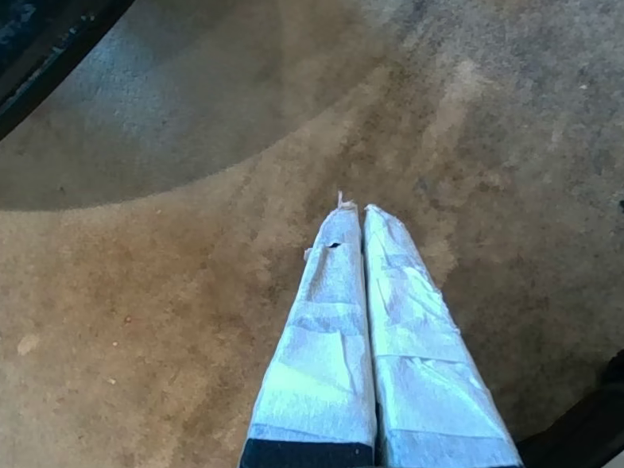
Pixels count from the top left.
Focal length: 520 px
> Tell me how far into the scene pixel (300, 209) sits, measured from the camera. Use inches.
23.5in
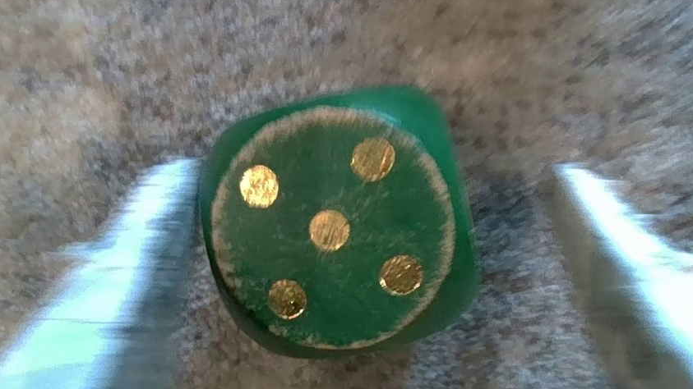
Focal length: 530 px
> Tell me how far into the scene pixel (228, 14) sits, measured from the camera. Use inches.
6.1in
